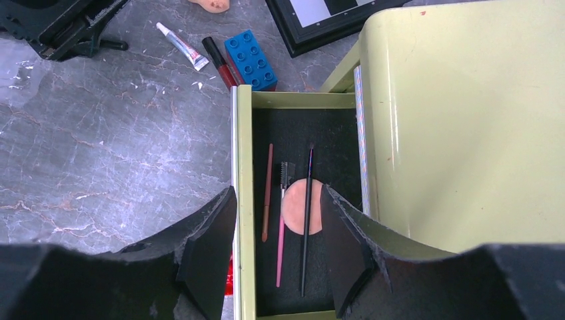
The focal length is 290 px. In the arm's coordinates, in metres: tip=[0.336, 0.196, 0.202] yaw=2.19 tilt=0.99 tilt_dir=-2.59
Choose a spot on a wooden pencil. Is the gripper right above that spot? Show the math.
Wooden pencil: at (268, 190)
Spot straight below the gripper: (262, 190)
Error right in the picture ≈ 0.005 m
Error up in the picture ≈ 0.000 m
Picture right, in the arm's axes = (cos(yaw), sin(yaw)) = (cos(2.19), sin(2.19)) = (-0.580, 0.814)
Picture up, in the arm's axes = (-sin(yaw), cos(yaw)) = (-0.814, -0.580)
Move = error right × picture right + error up × picture up = 0.005 × (-0.580, 0.814) + 0.000 × (-0.814, -0.580) = (-0.003, 0.004) m
Target = tip + move = (0.336, 0.196) + (-0.003, 0.004) = (0.333, 0.200) m
Distance to move = √((-0.003)² + 0.004²) = 0.005 m
Lined up (within 0.02 m)? 0.005 < 0.02, so yes
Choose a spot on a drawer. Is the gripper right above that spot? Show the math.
Drawer: at (243, 200)
Spot straight below the gripper: (262, 190)
Error right in the picture ≈ -0.020 m
Error up in the picture ≈ -0.008 m
Picture right, in the arm's axes = (cos(yaw), sin(yaw)) = (cos(2.19), sin(2.19)) = (-0.580, 0.814)
Picture up, in the arm's axes = (-sin(yaw), cos(yaw)) = (-0.814, -0.580)
Move = error right × picture right + error up × picture up = -0.020 × (-0.580, 0.814) + (-0.008) × (-0.814, -0.580) = (0.018, -0.012) m
Target = tip + move = (0.336, 0.196) + (0.018, -0.012) = (0.354, 0.184) m
Distance to move = √(0.018² + (-0.012)²) = 0.022 m
Lined up (within 0.02 m)? 0.022 ≥ 0.02, so no
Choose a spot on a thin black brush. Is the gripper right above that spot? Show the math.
Thin black brush: at (306, 227)
Spot straight below the gripper: (262, 190)
Error right in the picture ≈ 0.045 m
Error up in the picture ≈ -0.038 m
Picture right, in the arm's axes = (cos(yaw), sin(yaw)) = (cos(2.19), sin(2.19)) = (-0.580, 0.814)
Picture up, in the arm's axes = (-sin(yaw), cos(yaw)) = (-0.814, -0.580)
Move = error right × picture right + error up × picture up = 0.045 × (-0.580, 0.814) + (-0.038) × (-0.814, -0.580) = (0.005, 0.059) m
Target = tip + move = (0.336, 0.196) + (0.005, 0.059) = (0.341, 0.255) m
Distance to move = √(0.005² + 0.059²) = 0.059 m
Lined up (within 0.02 m)? 0.059 ≥ 0.02, so no
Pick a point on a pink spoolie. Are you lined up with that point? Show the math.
Pink spoolie: at (280, 237)
Spot straight below the gripper: (262, 190)
Error right in the picture ≈ 0.019 m
Error up in the picture ≈ -0.051 m
Picture right, in the arm's axes = (cos(yaw), sin(yaw)) = (cos(2.19), sin(2.19)) = (-0.580, 0.814)
Picture up, in the arm's axes = (-sin(yaw), cos(yaw)) = (-0.814, -0.580)
Move = error right × picture right + error up × picture up = 0.019 × (-0.580, 0.814) + (-0.051) × (-0.814, -0.580) = (0.030, 0.045) m
Target = tip + move = (0.336, 0.196) + (0.030, 0.045) = (0.366, 0.241) m
Distance to move = √(0.030² + 0.045²) = 0.054 m
Lined up (within 0.02 m)? 0.054 ≥ 0.02, so no
